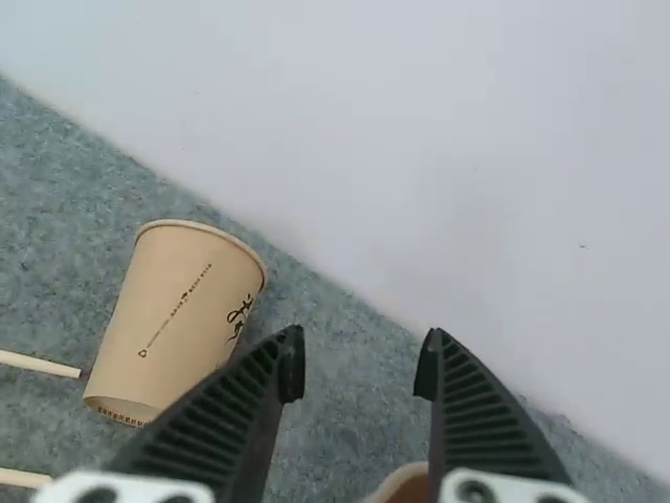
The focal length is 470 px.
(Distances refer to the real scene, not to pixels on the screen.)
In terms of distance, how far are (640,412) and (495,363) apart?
109 millimetres

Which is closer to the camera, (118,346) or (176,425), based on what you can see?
(176,425)

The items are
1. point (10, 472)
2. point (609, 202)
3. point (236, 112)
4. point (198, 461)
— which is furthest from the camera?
point (236, 112)

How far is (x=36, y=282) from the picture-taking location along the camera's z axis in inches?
9.67

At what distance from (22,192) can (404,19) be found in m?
0.228

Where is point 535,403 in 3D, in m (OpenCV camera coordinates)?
(0.139, 0.111, 0.347)

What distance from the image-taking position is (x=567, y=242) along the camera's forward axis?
268mm

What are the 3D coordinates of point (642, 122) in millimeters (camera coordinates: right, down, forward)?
(132, -58, 211)

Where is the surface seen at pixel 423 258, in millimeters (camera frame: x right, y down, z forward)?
(52, 4, 313)

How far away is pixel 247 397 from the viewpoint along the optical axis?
97 mm

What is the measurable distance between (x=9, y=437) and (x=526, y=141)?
276 mm

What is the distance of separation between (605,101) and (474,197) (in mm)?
80

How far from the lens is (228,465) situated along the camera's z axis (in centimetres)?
8.1

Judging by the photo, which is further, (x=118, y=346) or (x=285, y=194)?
(x=285, y=194)

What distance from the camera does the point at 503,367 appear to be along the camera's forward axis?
354mm

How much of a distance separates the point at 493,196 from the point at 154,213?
0.671ft

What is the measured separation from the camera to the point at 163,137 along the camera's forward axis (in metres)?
0.318

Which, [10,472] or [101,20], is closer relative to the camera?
[10,472]

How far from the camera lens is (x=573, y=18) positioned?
19.4 centimetres

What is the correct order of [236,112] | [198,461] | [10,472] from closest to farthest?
[198,461]
[10,472]
[236,112]

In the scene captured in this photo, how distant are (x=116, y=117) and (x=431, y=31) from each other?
0.219m

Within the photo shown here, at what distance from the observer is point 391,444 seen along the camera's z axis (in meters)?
0.281

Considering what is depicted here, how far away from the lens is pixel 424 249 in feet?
1.014
